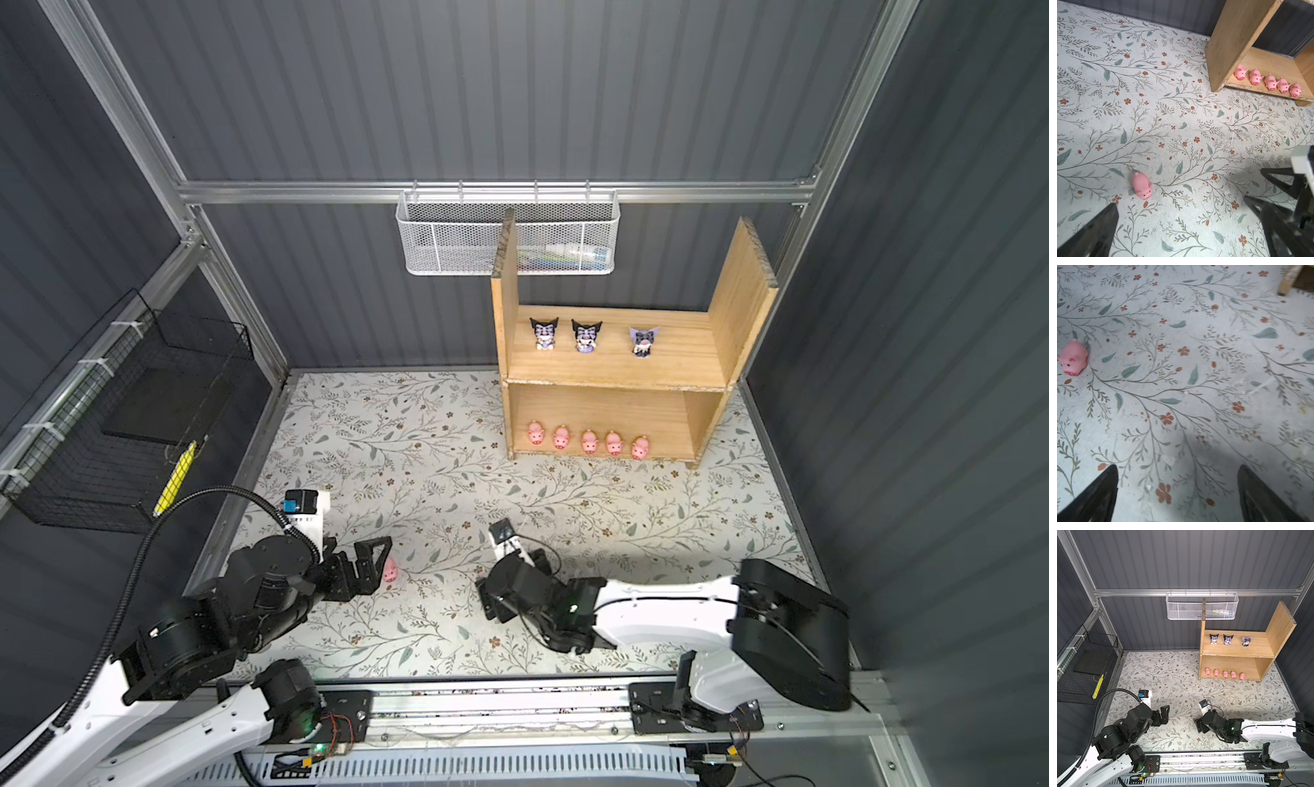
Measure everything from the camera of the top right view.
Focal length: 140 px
Next, the distance between the spot at (x=1243, y=15) and the sixth pig at pixel (x=1142, y=186). Reply in plain English. Taking depth into account, the spot at (x=1243, y=15) and the sixth pig at pixel (x=1142, y=186) are 414 millimeters apart.
How much distance separates the camera from the spot at (x=1292, y=56)? Reply in plain English. The estimated depth of the spot at (x=1292, y=56) from the camera is 789 millimeters.
Looking at this photo, what's the depth of the spot at (x=1184, y=156)? Reply in plain English. In camera coordinates, the spot at (x=1184, y=156) has a depth of 349 millimeters.
Estimate the camera's range to the sixth pig at pixel (x=1142, y=186). Reply in plain English. Relative to the camera, the sixth pig at pixel (x=1142, y=186) sits at a depth of 273 millimeters.
